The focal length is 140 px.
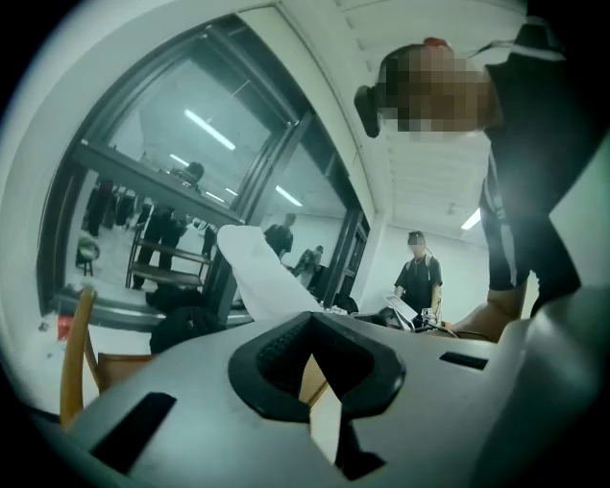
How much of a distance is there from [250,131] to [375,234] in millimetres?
2863

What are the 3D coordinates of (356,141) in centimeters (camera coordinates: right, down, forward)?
(63.0, -125.4, 149.3)

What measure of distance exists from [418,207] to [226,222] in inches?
137.70

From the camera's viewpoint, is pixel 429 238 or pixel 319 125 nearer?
pixel 319 125

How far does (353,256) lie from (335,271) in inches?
31.50

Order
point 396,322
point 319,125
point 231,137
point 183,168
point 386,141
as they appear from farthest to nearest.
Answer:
point 386,141
point 319,125
point 231,137
point 183,168
point 396,322

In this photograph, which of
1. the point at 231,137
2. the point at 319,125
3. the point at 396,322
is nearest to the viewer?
the point at 396,322

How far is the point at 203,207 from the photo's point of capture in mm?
573

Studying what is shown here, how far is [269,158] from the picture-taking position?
787mm

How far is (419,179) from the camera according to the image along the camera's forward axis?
1.94 meters

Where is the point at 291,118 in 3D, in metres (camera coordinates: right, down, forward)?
(-0.094, -0.841, 0.788)

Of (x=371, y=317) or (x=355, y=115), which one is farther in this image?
(x=355, y=115)

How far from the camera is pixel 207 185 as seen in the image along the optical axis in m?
0.66

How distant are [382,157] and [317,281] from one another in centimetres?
211.1

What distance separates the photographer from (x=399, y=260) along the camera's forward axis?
3106 mm

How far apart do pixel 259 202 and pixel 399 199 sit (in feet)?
10.06

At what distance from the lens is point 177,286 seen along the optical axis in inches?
27.35

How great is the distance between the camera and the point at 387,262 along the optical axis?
321.1 centimetres

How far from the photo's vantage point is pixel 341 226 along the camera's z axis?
2.32m

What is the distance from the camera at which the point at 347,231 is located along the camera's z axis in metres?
2.27

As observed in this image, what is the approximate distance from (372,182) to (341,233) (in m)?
1.03

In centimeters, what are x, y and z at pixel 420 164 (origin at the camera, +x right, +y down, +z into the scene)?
(174.7, -120.6, 167.9)
